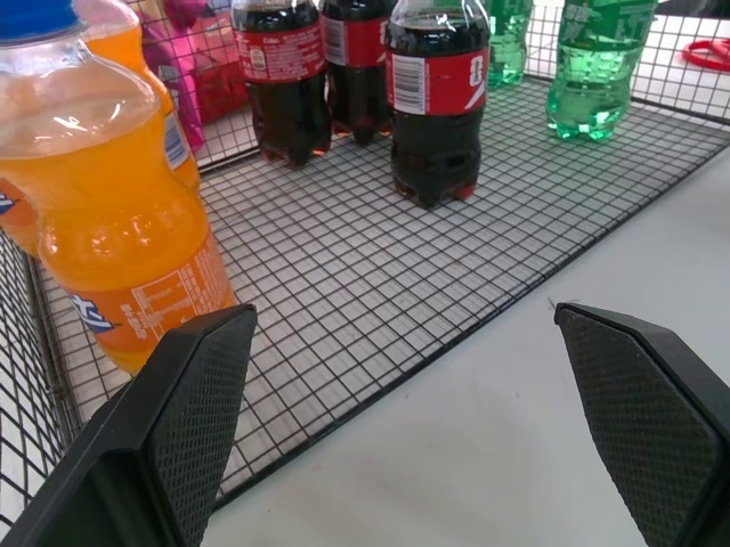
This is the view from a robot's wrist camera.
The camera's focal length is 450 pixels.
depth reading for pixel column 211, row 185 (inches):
13.9
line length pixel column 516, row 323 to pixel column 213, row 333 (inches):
6.9
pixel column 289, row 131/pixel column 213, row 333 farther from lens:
pixel column 289, row 131
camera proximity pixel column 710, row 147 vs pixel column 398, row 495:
pixel column 398, row 495
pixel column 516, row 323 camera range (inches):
8.8
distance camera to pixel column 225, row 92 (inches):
17.4
